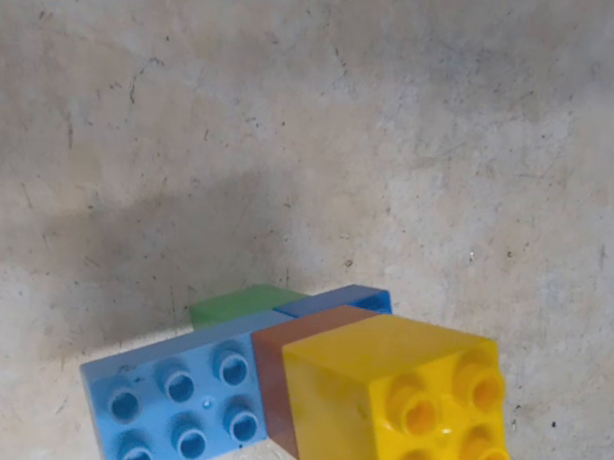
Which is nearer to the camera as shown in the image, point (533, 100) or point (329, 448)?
point (329, 448)

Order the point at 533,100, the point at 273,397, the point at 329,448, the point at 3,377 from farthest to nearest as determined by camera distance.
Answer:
the point at 533,100
the point at 3,377
the point at 273,397
the point at 329,448

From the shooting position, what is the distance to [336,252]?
250 mm

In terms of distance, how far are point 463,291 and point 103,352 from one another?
159mm

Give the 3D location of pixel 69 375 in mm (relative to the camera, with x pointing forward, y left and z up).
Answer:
(198, 84, -48)

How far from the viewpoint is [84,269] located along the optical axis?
0.655 feet

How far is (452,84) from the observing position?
10.77 inches

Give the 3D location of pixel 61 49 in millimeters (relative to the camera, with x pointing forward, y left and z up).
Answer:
(195, 81, 55)

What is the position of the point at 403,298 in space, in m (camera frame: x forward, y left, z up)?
(0.267, -0.038, -0.029)

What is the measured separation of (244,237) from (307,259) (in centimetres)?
2.9

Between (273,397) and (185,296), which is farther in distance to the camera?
(185,296)

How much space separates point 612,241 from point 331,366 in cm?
23.2

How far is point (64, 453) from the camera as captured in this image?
0.646 feet

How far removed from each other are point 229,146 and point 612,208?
19.2 cm

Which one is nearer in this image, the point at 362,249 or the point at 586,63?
the point at 362,249

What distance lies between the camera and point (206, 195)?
222 mm

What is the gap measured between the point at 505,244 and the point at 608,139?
69 millimetres

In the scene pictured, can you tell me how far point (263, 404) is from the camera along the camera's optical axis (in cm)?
17.1

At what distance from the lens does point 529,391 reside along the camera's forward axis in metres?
0.304

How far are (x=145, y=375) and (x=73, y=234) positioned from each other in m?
0.066

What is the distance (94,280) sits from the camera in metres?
0.202

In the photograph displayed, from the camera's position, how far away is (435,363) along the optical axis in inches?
5.05

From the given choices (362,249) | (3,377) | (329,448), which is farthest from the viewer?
(362,249)
